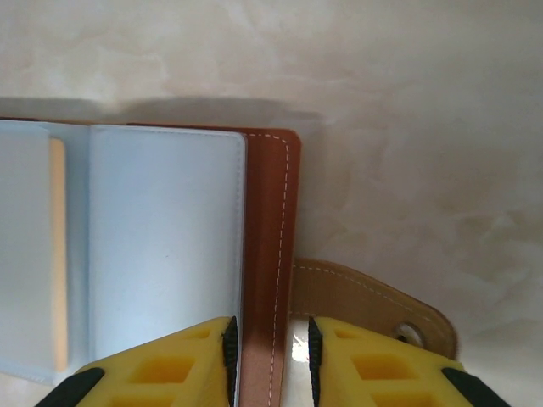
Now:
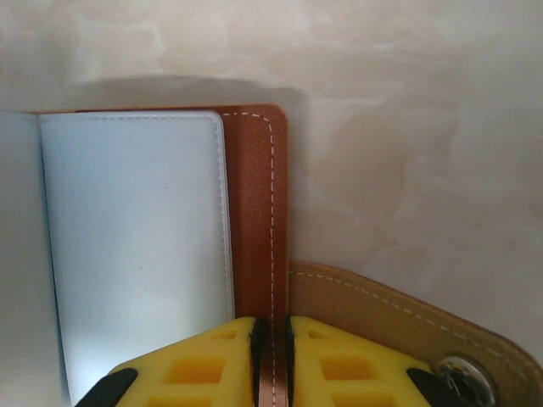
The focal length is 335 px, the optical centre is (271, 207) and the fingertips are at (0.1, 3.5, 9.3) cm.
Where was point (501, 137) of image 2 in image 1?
[417, 151]
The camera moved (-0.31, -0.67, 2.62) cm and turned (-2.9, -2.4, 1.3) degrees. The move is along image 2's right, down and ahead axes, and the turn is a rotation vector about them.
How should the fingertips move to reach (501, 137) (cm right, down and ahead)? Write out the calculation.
Same point in image 1: (417, 151)
Lens distortion: small
With the camera's turn undone = (417, 151) rotated by (2.9, 2.4, -1.3) degrees = (434, 129)
Parallax in x = 434 - 501 = -67 px
Pixels from centre = 434 - 271 = 163 px
Depth = (focal length · move right - pixels from centre · move ahead) / parallax = (335 · (-0.31) - 163 · 2.62) / (-67) = (-103.85 - 427.06) / (-67) = -530.91 / (-67) = 7.9 cm
Right of the camera = (x - centre x) · depth / focal length = (501 - 271) · 7.9 / 335 = 5.4 cm
Down from the camera = (y - centre y) · depth / focal length = (137 - 207) · 7.9 / 335 = -1.7 cm
From the fingertips = (right, down, depth) - fingertips = (5.4, -1.7, 7.9) - (0.1, 3.5, 9.3) = (5.3, -5.2, -1.4) cm
Would the fingertips close on that exact spot? no
